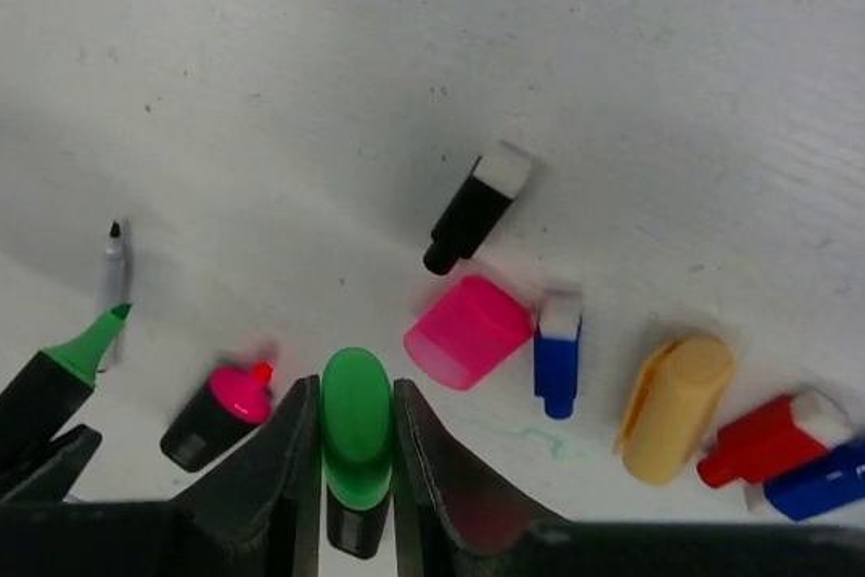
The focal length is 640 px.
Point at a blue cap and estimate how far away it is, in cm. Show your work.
Pixel: (827, 484)
Opposite edges: (812, 462), (831, 510)
Size in the image = √((831 − 812)² + (510 − 462)²) = 52 px
Physical size ≈ 1.4 cm
Distance from the camera = focal length × physical size ÷ size in the image = 640 × 1.4 ÷ 52 = 17.2 cm
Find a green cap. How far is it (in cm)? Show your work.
Pixel: (356, 396)
Opposite edges: (356, 349), (356, 508)
Size in the image = 508 − 349 = 159 px
Physical size ≈ 3.2 cm
Distance from the camera = focal length × physical size ÷ size in the image = 640 × 3.2 ÷ 159 = 12.9 cm
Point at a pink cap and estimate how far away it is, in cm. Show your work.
Pixel: (476, 323)
Opposite edges: (429, 374), (509, 294)
Size in the image = √((509 − 429)² + (374 − 294)²) = 113 px
Physical size ≈ 3.4 cm
Distance from the camera = focal length × physical size ÷ size in the image = 640 × 3.4 ÷ 113 = 19.3 cm
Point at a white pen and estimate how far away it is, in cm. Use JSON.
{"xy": [113, 277], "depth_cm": 24.4}
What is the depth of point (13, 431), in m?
0.181
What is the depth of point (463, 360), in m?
0.185
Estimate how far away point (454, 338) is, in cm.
18.2
